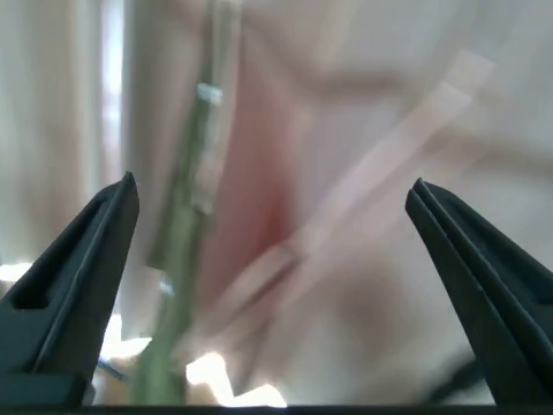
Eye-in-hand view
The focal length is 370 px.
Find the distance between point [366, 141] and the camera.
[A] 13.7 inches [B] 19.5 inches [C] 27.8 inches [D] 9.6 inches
[B]

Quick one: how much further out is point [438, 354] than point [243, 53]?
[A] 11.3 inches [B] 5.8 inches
[A]

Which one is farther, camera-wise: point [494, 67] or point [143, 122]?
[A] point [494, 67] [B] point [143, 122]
[B]

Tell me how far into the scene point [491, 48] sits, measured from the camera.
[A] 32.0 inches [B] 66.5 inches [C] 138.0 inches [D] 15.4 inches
[D]

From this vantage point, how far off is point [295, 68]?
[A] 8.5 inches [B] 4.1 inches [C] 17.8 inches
[C]

